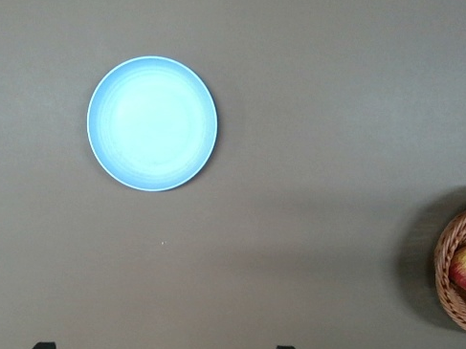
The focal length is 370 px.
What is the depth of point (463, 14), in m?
0.54
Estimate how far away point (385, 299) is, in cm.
62.8
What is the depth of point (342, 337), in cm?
64.5
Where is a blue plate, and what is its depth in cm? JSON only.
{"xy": [152, 123], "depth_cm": 57.9}
